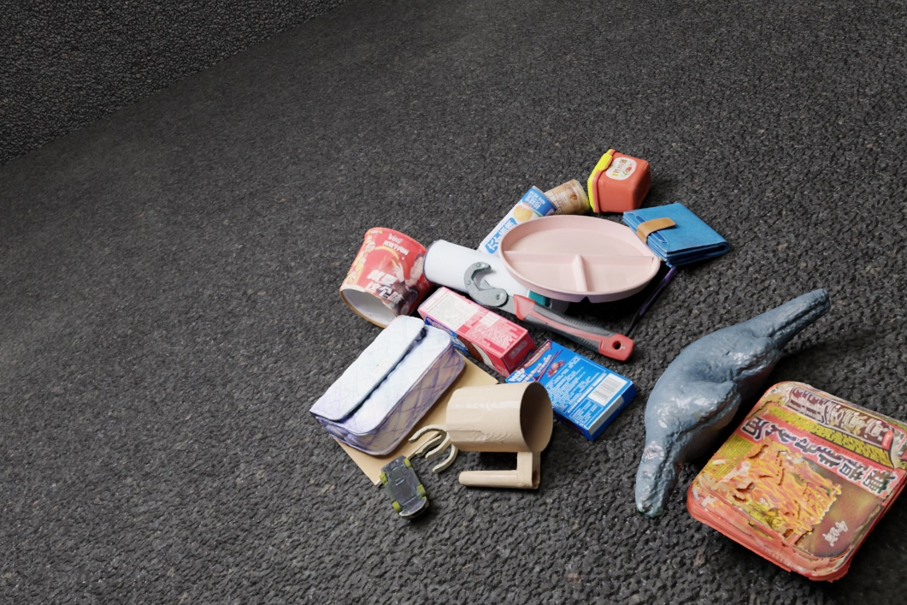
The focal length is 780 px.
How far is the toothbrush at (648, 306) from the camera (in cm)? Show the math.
Opposite edges: (675, 266), (625, 335)
True size parallel to the image plane ≈ 11.5 cm
Size in pixels = sqrt((675 - 625)^2 + (335 - 266)^2) = 85 px
Distance from the camera = focal length * true size / size in pixels = 780 * 11.5 / 85 = 105.5 cm
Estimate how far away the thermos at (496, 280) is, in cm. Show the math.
Opposite edges: (427, 248), (563, 312)
True size parallel to the image plane ≈ 21.9 cm
Size in pixels = sqrt((563 - 427)^2 + (312 - 248)^2) = 150 px
Distance from the camera = focal length * true size / size in pixels = 780 * 21.9 / 150 = 113.9 cm
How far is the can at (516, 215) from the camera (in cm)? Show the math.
Opposite edges: (544, 192), (484, 252)
True size parallel to the image plane ≈ 13.0 cm
Size in pixels = sqrt((544 - 484)^2 + (252 - 192)^2) = 85 px
Distance from the camera = focal length * true size / size in pixels = 780 * 13.0 / 85 = 119.3 cm
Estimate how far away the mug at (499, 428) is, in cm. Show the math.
Opposite edges: (445, 428), (552, 428)
True size parallel to the image plane ≈ 12.8 cm
Size in pixels = 552 - 445 = 107 px
Distance from the camera = focal length * true size / size in pixels = 780 * 12.8 / 107 = 93.3 cm
